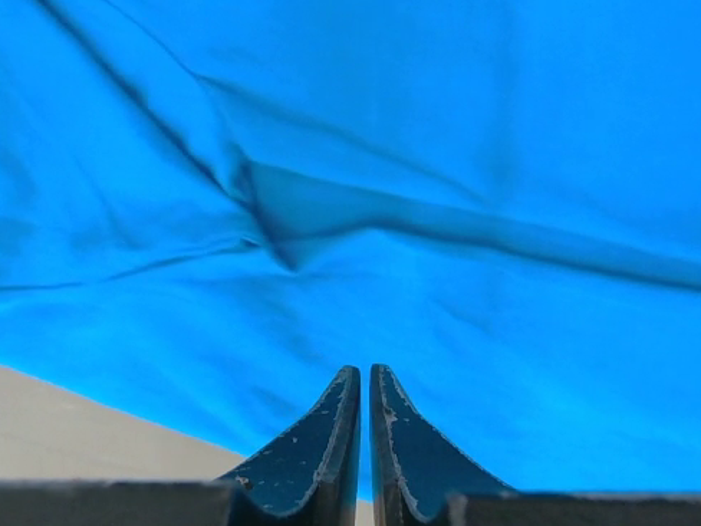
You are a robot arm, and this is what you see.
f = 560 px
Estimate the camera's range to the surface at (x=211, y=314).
Approximately 22.1 centimetres.
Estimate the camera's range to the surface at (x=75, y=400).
Approximately 27.1 centimetres.
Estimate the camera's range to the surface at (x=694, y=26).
Approximately 14.5 centimetres.
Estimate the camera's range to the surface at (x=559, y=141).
Approximately 16.4 centimetres.
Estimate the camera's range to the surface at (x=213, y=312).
Approximately 22.0 centimetres.
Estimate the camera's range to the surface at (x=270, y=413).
Approximately 22.7 centimetres.
